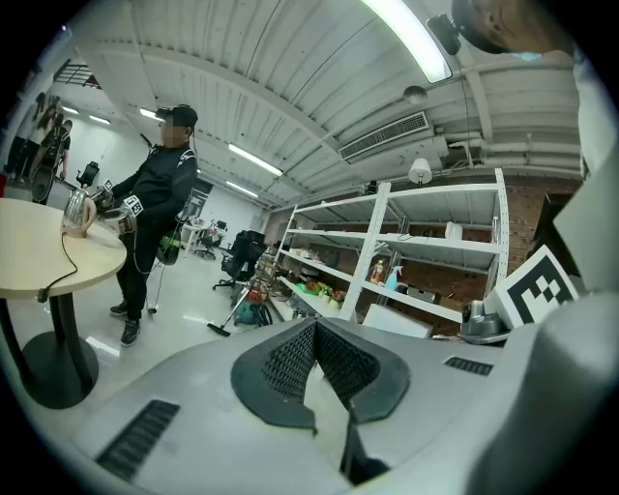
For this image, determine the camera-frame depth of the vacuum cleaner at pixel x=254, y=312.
Approximately 158 centimeters.
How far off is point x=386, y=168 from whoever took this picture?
176 centimeters from the camera.
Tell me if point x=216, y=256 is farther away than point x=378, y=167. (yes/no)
Yes.
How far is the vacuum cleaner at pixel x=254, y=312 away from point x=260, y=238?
About 117 centimeters.
